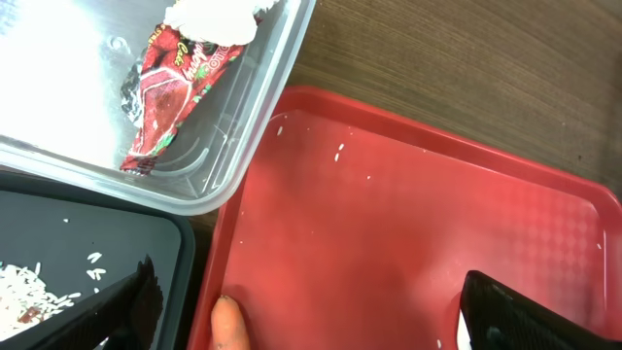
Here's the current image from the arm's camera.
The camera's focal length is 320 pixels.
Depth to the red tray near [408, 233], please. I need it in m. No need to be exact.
0.26 meters.
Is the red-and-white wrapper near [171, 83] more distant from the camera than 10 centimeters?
Yes.
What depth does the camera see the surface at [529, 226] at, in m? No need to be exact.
0.30 meters.
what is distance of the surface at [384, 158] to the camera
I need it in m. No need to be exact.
0.26 meters.
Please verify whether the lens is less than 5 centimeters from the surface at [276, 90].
No.
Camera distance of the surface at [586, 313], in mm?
313 millimeters.
